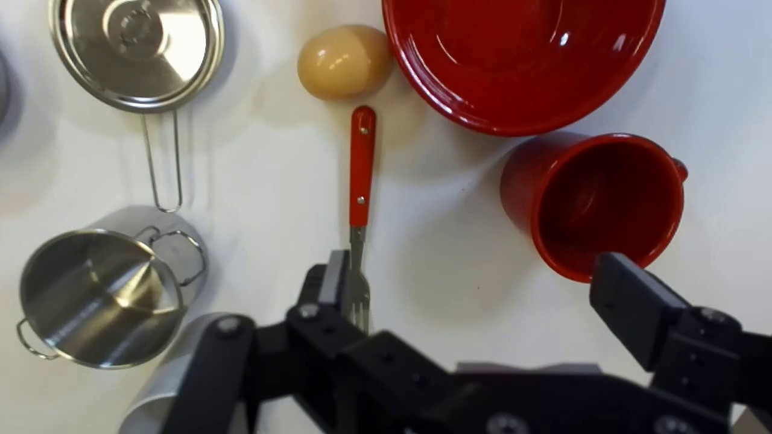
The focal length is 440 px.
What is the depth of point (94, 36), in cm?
28.9
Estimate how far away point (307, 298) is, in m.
0.12
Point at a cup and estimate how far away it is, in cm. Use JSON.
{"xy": [591, 187], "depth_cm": 33.1}
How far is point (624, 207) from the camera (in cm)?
30.0
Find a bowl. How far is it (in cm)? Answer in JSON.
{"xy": [515, 65], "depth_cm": 31.3}
